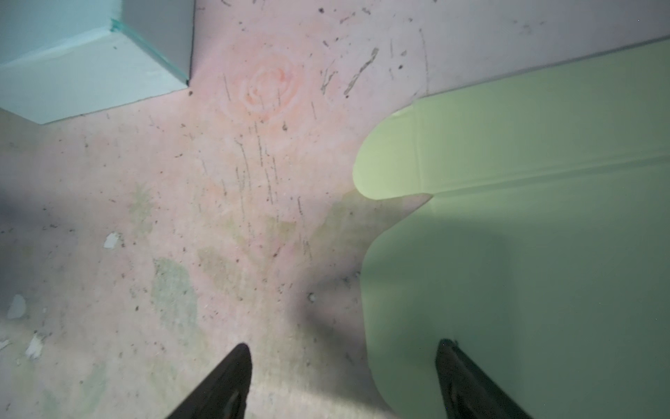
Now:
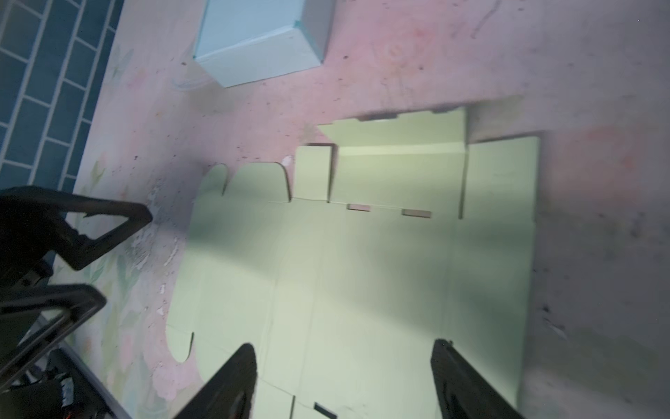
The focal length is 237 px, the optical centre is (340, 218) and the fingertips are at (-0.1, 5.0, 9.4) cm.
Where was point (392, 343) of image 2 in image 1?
out of view
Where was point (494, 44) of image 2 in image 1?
[370, 111]
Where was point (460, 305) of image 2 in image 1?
out of view
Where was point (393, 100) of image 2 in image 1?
[250, 169]
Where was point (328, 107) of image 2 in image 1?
[167, 165]
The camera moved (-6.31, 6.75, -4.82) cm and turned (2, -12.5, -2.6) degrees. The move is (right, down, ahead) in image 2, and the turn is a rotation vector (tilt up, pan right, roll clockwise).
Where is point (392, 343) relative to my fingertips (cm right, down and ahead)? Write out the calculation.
In image 1: out of view, so can't triangulate
Depth ≈ 16.4 cm
Right of the camera ≈ 3.6 cm
Down from the camera ≈ 8.0 cm
Offset = (right, down, depth) - fingertips = (3.6, 8.0, 16.4) - (-0.1, 5.0, 9.4) = (3.7, 3.0, 7.0) cm
Would closing now pinch that exact spot? no
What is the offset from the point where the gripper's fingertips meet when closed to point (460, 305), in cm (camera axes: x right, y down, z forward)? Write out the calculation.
In image 1: out of view, so can't triangulate
Depth ≈ 14.9 cm
Right of the camera ≈ 7.6 cm
Down from the camera ≈ 5.1 cm
Offset = (right, down, depth) - fingertips = (7.6, 5.1, 14.9) - (-0.1, 5.0, 9.4) = (7.7, 0.1, 5.5) cm
Would closing now pinch that exact spot? no
